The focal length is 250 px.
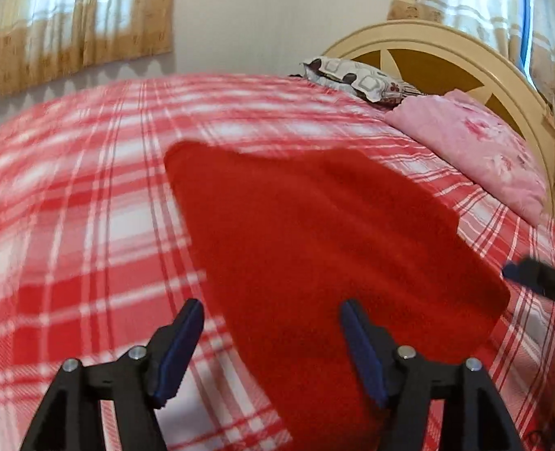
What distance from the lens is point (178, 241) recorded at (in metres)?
0.196

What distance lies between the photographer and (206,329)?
0.144 metres

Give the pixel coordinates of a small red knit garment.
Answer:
(319, 254)

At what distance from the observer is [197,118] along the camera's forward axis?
16.89 inches

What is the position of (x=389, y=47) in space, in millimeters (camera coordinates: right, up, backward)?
(596, 948, -973)

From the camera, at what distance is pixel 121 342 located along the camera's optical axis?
0.121 meters

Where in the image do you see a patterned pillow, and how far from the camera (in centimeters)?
(355, 78), 88.8 centimeters

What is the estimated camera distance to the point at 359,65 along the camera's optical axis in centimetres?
91.0

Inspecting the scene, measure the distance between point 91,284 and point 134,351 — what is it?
118 mm

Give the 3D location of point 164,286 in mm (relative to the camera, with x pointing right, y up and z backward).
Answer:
(-81, -43, -161)

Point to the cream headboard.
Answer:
(441, 50)

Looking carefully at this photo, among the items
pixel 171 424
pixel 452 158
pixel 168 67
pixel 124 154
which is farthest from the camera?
pixel 168 67

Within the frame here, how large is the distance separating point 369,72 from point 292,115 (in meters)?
0.632

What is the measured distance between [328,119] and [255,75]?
2.493 ft

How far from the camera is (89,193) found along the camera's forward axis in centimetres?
21.8

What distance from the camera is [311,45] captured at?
1.486m

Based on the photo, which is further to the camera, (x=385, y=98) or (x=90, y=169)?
(x=385, y=98)

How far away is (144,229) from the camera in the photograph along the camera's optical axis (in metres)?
0.197

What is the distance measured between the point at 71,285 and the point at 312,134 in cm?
42.9

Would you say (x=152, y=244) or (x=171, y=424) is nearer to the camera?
(x=171, y=424)

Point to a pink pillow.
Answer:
(478, 152)
